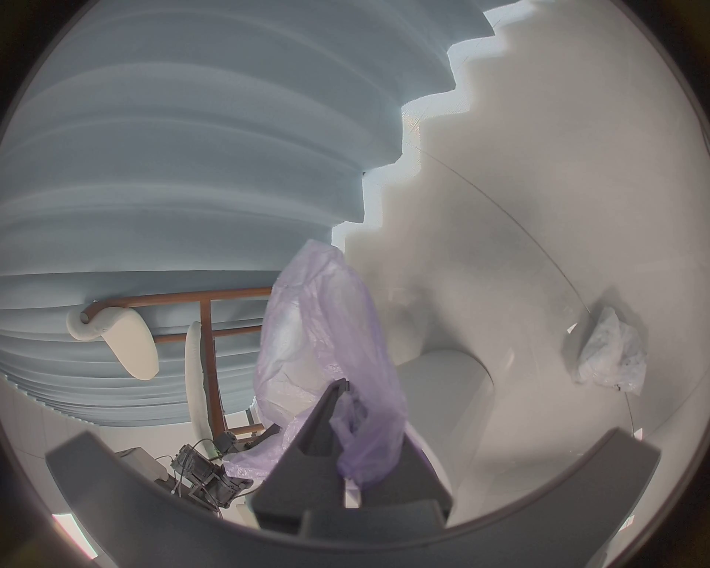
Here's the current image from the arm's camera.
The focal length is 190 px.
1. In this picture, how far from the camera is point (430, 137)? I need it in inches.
13.3 in
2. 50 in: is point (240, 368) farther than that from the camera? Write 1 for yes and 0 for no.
0
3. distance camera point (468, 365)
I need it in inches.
10.8 in
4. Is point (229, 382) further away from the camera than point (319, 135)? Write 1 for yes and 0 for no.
1
